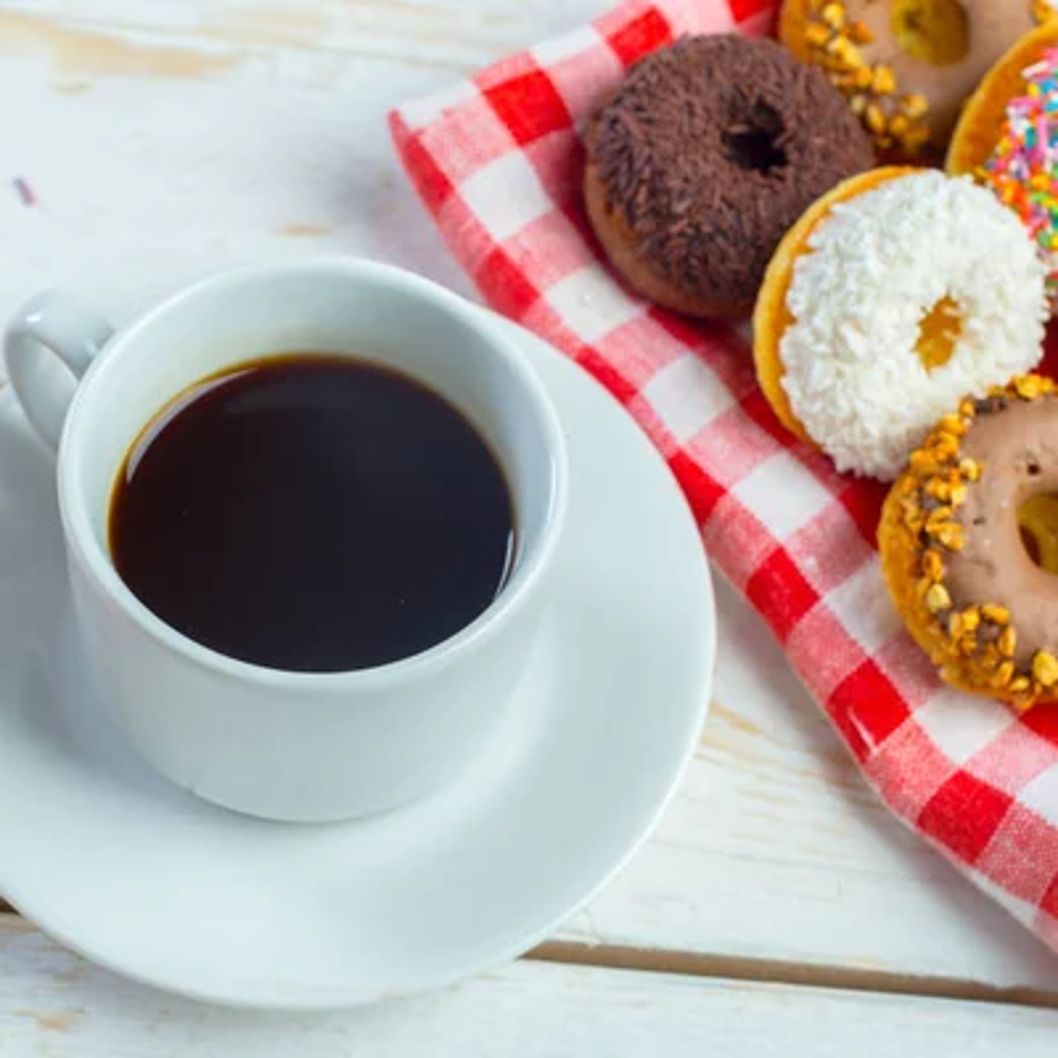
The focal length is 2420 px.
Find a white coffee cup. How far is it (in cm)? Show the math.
Pixel: (242, 699)
Edges: (204, 281), (384, 810)
Span in the image = √((384 - 204)² + (810 - 281)²) = 559 px
Actual span ≈ 9.2 cm
Depth = focal length · actual span / span in the image = 2420 · 9.2 / 559 = 39.8 cm
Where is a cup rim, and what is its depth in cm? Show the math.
Pixel: (321, 681)
Edges: (62, 495), (564, 480)
Span in the image = √((564 - 62)² + (495 - 480)²) = 502 px
Actual span ≈ 7.9 cm
Depth = focal length · actual span / span in the image = 2420 · 7.9 / 502 = 38.1 cm
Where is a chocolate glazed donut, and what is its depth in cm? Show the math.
Pixel: (712, 167)
Edges: (625, 279), (797, 62)
Span in the image = √((797 - 625)² + (279 - 62)²) = 277 px
Actual span ≈ 5.8 cm
Depth = focal length · actual span / span in the image = 2420 · 5.8 / 277 = 50.7 cm
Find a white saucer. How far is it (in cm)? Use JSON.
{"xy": [297, 876], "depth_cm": 40.8}
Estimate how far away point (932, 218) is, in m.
0.48
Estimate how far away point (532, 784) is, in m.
0.42
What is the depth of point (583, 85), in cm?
52.7
